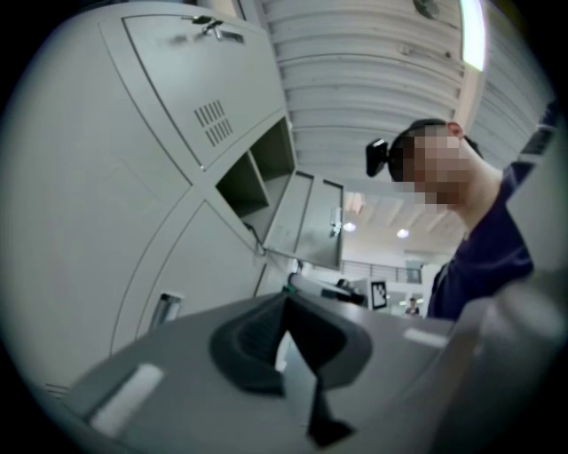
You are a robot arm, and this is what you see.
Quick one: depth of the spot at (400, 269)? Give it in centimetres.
513.6 centimeters
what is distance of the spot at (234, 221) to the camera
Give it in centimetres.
26.5 centimeters
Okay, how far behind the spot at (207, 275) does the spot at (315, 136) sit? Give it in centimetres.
119.1 centimeters
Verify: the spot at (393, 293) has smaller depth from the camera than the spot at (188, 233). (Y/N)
N
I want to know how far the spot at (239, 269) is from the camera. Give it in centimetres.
29.6 centimeters
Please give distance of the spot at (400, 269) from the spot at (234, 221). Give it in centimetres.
777.4 centimeters
